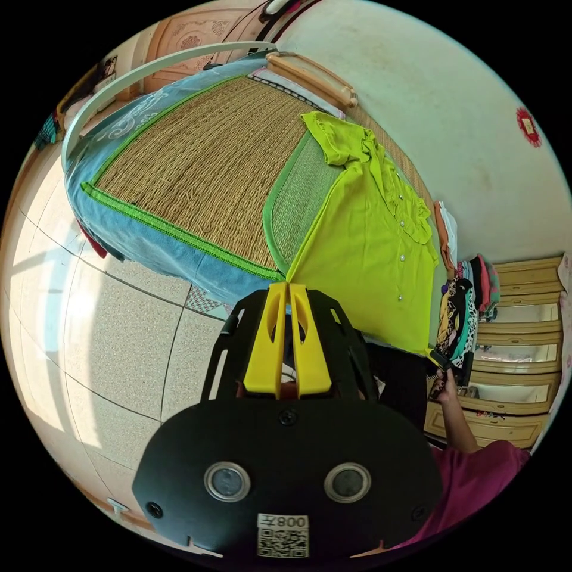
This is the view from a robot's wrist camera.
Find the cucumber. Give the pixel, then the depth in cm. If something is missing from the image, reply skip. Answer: skip
For this image, determine the depth of the spot at pixel x=197, y=326. Answer in cm. Tell me briefly. Answer: The depth at the spot at pixel x=197, y=326 is 70.8 centimetres.
Does this frame include the neon green short sleeve shirt? (Y/N) Answer: Y
What is the distance between the camera and the spot at pixel x=315, y=224? Answer in cm. Use a full sentence. Answer: Looking through the camera, the spot at pixel x=315, y=224 is about 29.6 centimetres away.
